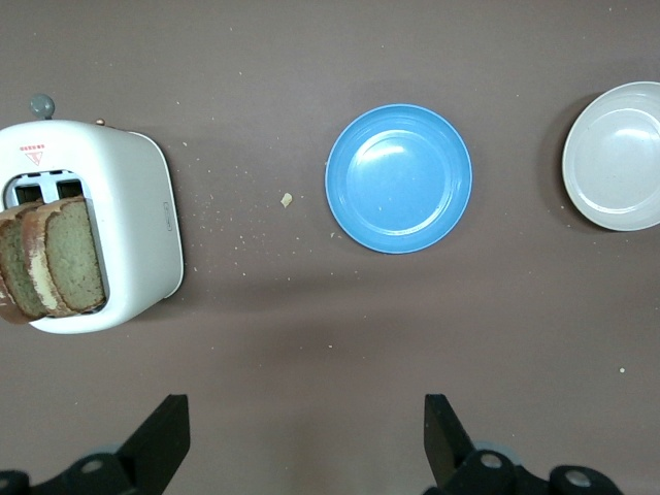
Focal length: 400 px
Query: how far to strafe and how far to raise or lower to aim at the toaster @ (54, 160)
A) 10.5 inches right / 5.2 inches down
B) 10.5 inches left / 5.2 inches down
C) 10.5 inches right / 5.2 inches up
D) 10.5 inches left / 5.2 inches up
Result: D)
Query: Before grasping the blue plate @ (399, 169), does the gripper need to go left?
A) No
B) Yes
Result: A)
Query: What 3D move, in the hand's own frame, puts the fingertips on the bread slice @ (58, 241)?
A) 9.4 inches right / 2.1 inches down / 7.8 inches forward
B) 9.4 inches right / 2.1 inches up / 7.8 inches forward
C) 9.4 inches left / 2.1 inches down / 7.8 inches forward
D) 9.4 inches left / 2.1 inches up / 7.8 inches forward
Result: D)
Query: From where this photo was taken, how far away is the blue plate @ (399, 169)?
A) 21.7 inches
B) 12.9 inches
C) 36.4 inches
D) 61.2 inches
Result: A)
